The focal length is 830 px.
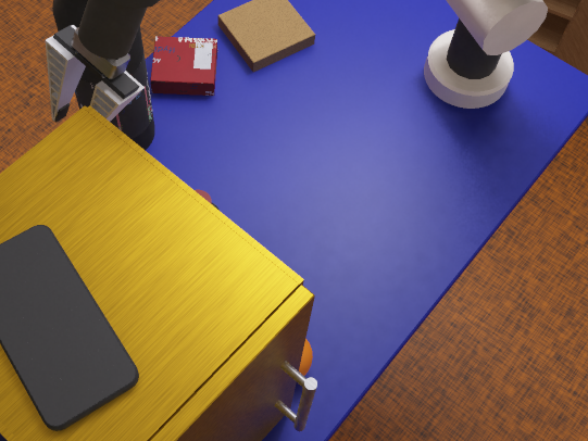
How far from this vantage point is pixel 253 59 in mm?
1114

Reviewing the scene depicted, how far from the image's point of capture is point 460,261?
1.012 m

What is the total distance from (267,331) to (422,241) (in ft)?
1.460

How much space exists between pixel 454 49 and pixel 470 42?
0.035 m

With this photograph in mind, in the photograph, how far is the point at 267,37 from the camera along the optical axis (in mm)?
1133

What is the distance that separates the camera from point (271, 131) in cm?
108.5

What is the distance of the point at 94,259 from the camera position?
0.635 m

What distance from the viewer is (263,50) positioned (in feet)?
3.681

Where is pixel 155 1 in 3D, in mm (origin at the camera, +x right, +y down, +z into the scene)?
(-117, -185, 700)

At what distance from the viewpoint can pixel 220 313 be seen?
62.1 cm

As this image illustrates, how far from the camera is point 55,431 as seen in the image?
57.0 cm

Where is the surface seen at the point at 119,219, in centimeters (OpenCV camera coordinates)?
(-13.9, 0.0, 65.3)

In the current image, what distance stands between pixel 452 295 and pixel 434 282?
1012mm

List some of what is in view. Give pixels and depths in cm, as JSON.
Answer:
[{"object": "box", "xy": [184, 65], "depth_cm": 109.5}, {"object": "phone", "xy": [50, 327], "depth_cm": 59.8}]

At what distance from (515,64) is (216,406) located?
74.9 cm

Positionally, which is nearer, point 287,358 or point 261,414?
point 287,358
